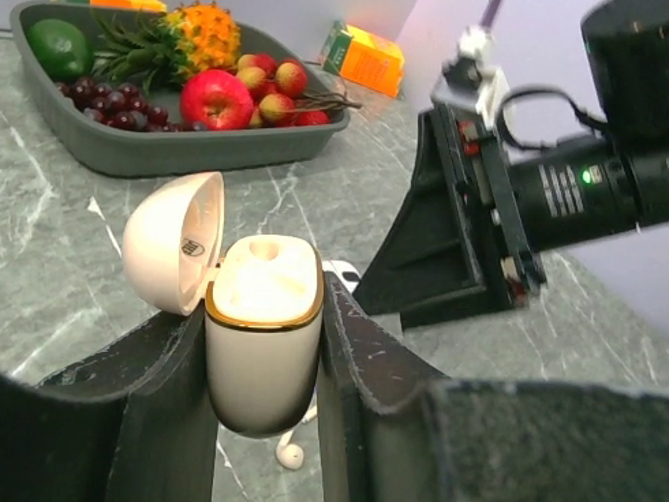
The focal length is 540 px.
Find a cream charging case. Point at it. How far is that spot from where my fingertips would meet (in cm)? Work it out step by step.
Where the fingertips would meet: pixel (274, 279), depth ≈ 14.9 cm
Cream charging case: pixel (262, 291), depth ≈ 10.9 cm
Ahead = object depth − fingertip depth = 10.9 − 14.9 = -4.0 cm
Right of the fingertips ≈ -0.1 cm
Down from the fingertips ≈ -0.2 cm
Straight-line distance = √(ahead² + right² + down²) = √((-4.0)² + (-0.1)² + (-0.2)²) = 4.0 cm
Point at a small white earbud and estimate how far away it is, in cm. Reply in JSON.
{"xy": [290, 454], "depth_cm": 35.3}
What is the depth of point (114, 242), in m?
0.44
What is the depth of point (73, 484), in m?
0.05
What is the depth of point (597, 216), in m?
0.26
